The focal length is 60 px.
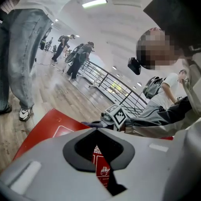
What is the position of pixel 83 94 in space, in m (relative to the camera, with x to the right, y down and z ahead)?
(-0.469, -0.168, 1.579)

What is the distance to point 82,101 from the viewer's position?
4.182 ft

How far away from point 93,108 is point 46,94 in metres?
0.964

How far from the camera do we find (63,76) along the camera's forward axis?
5.352ft

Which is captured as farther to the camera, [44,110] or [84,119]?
[84,119]

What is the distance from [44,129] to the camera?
0.080 metres

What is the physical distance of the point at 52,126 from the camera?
0.306 feet

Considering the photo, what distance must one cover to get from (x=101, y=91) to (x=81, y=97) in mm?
1697

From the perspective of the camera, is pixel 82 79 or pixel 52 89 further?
pixel 82 79

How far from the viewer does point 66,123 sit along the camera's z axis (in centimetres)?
11.9

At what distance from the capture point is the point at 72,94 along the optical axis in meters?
1.238

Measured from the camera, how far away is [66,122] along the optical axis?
0.404 ft

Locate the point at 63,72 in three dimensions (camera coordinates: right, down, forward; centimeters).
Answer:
(-140.2, -106.4, 188.6)

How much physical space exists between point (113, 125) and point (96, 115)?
1.016 metres

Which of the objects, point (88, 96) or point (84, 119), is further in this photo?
point (88, 96)

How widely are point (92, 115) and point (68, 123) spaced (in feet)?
3.358

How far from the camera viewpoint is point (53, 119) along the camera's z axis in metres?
0.105

